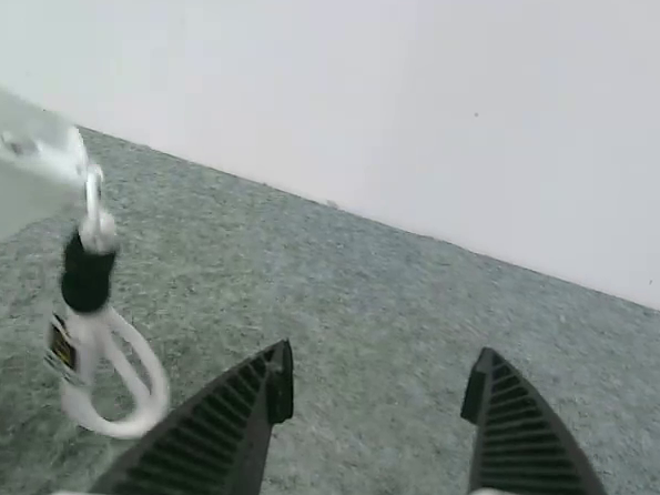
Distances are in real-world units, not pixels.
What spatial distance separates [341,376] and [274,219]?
16.7 cm

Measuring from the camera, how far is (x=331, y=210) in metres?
0.46

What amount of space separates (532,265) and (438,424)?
0.23 metres

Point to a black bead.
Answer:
(87,270)

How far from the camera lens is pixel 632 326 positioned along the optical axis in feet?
1.41

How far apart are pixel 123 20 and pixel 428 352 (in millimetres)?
383

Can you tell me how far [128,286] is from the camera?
33.4cm

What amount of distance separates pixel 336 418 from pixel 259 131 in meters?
0.29

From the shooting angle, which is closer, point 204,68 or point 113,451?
point 113,451

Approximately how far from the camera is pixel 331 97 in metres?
0.44

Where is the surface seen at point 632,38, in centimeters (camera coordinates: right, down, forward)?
(21.7, -15.0, 35.7)

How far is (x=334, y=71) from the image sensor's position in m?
0.43

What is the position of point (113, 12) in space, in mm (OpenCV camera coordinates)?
(-189, -205, 445)

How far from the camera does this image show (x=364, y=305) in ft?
1.22

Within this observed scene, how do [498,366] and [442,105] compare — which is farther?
[442,105]

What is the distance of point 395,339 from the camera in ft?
1.15

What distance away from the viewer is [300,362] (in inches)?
12.31

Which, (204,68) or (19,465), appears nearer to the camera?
(19,465)
